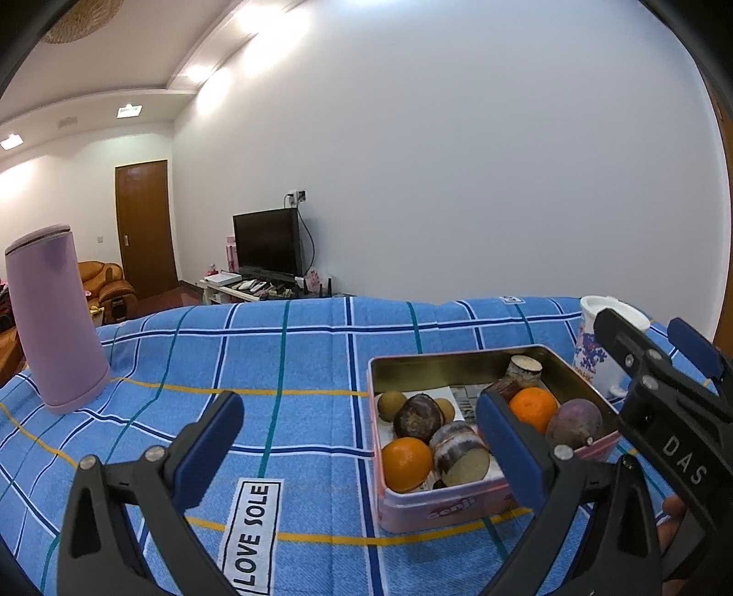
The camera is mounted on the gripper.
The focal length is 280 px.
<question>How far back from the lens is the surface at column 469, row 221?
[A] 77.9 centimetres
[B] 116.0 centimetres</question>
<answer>B</answer>
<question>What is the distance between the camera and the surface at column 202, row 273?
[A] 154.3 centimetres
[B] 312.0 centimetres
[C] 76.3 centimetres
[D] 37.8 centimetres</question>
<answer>B</answer>
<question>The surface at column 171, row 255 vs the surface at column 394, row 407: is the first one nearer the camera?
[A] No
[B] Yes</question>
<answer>A</answer>
